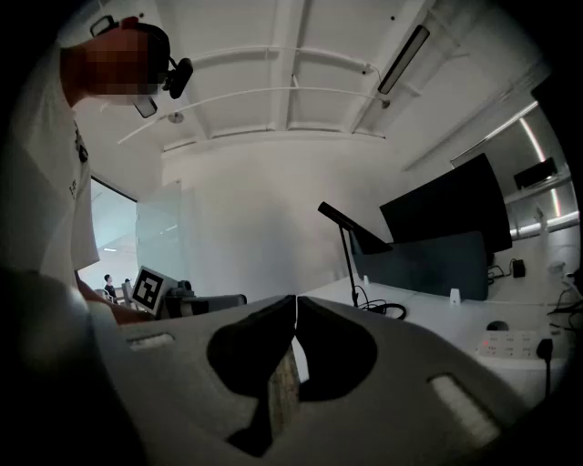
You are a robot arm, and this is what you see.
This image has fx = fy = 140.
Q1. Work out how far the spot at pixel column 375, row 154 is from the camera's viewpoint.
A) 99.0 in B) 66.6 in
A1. A

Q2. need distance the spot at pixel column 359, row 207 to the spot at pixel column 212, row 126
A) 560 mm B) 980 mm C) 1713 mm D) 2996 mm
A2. D

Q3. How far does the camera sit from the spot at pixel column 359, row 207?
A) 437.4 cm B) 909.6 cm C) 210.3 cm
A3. C

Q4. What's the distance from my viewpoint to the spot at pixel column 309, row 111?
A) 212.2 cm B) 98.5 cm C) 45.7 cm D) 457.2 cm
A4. A

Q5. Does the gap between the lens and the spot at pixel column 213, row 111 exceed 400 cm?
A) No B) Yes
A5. A

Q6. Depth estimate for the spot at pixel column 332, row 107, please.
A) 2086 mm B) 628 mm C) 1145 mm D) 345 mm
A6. A

